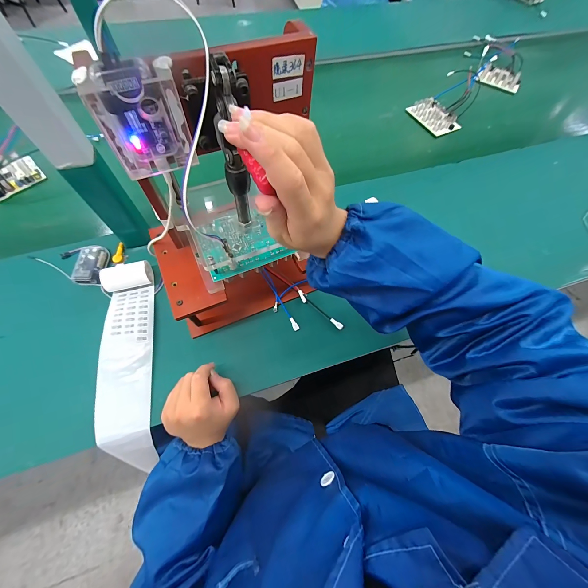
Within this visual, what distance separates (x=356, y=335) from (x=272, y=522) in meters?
0.264

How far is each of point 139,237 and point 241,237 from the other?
0.214 metres

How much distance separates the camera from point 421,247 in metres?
0.265

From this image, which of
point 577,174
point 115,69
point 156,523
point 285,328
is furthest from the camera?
point 577,174

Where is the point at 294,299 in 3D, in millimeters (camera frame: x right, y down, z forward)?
(0, 9, 452)

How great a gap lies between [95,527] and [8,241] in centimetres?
96.6

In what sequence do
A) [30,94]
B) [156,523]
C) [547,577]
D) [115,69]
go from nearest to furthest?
[547,577] → [115,69] → [30,94] → [156,523]

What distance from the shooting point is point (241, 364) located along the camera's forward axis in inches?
17.07

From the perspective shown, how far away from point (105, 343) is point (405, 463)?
0.413 metres

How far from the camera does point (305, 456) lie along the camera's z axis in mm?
397

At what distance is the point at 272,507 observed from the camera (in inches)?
12.98

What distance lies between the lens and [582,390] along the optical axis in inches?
8.29

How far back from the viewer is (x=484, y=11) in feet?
3.513

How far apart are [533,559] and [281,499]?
262mm

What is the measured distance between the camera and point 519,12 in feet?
3.314

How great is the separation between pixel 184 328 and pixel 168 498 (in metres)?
0.220

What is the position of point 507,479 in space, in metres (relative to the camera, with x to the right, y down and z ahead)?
(0.183, 0.159, 0.226)

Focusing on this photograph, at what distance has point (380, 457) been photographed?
0.315 meters

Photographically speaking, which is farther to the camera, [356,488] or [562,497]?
[356,488]

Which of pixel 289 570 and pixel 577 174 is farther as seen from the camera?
pixel 577 174

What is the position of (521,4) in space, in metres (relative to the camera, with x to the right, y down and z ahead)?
(0.866, -1.102, 1.002)

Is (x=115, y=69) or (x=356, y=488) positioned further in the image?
(x=356, y=488)

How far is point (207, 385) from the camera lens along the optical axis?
1.120ft
